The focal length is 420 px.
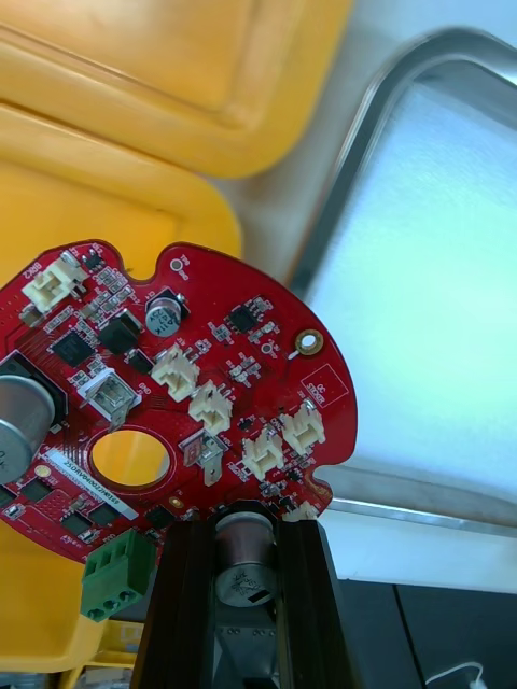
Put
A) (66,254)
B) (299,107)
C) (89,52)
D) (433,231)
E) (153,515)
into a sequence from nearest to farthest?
(66,254)
(153,515)
(299,107)
(89,52)
(433,231)

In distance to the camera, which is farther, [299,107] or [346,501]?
[346,501]

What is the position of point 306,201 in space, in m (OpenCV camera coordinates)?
(0.029, -0.067, 0.214)

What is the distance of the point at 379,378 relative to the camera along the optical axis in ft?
0.881

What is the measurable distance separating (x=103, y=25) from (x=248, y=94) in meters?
0.069

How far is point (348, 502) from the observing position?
28.4 cm

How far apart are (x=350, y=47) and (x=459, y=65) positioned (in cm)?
4.7

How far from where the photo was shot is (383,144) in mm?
204

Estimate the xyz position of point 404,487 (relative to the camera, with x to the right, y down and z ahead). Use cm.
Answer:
(11.4, 11.2, 30.7)

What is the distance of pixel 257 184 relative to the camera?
0.207m

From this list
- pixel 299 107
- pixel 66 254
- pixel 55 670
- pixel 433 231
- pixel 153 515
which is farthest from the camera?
pixel 55 670

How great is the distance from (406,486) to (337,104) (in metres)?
0.257

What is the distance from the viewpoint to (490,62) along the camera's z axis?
16.9 cm

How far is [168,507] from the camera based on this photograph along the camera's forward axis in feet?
0.349

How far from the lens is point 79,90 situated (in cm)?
12.4

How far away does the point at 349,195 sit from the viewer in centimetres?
20.7

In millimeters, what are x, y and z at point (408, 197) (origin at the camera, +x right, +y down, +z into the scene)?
(83, -71, 217)

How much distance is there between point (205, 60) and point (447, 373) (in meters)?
0.227

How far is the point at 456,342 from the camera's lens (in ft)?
0.867

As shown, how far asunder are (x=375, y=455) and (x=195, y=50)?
0.267 meters

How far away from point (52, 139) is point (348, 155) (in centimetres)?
12.9

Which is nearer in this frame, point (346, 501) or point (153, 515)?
point (153, 515)

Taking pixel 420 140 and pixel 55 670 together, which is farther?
pixel 55 670
